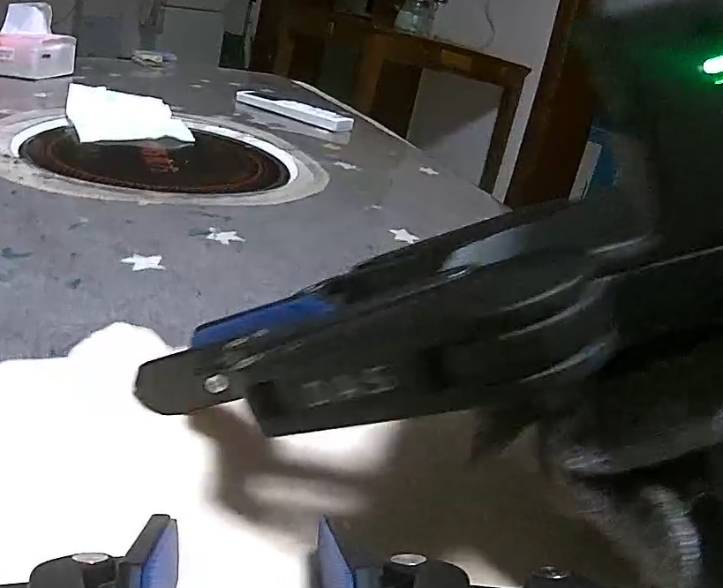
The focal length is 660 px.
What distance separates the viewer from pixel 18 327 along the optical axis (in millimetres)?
256

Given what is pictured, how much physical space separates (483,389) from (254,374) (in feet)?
0.176

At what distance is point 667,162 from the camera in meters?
0.119

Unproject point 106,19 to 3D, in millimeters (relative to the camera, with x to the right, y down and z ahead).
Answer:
(-1779, -2079, 4285)

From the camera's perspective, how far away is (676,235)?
123 mm

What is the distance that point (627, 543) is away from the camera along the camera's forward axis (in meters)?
0.153

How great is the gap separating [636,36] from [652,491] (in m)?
0.106

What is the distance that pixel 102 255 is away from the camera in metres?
0.338

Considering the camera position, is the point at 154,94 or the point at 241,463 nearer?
the point at 241,463

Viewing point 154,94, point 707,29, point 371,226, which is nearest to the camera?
point 707,29

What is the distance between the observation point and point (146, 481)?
177 millimetres

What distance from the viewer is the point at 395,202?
566 millimetres

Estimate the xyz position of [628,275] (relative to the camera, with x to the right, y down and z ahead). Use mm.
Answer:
(54, -5, 125)

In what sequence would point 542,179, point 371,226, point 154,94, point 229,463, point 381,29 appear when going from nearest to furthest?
1. point 229,463
2. point 371,226
3. point 154,94
4. point 381,29
5. point 542,179

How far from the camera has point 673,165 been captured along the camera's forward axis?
0.119 metres

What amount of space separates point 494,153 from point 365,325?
9.166 feet

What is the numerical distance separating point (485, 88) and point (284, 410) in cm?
290.3

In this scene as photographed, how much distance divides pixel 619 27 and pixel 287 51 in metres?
2.969

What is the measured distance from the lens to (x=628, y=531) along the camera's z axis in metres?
0.152

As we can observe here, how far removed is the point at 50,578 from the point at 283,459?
0.121m

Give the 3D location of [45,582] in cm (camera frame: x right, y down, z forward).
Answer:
(-4.7, 4.3, 8.3)

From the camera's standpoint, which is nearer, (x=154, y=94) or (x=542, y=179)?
(x=154, y=94)

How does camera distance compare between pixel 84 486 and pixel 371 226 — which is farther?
pixel 371 226
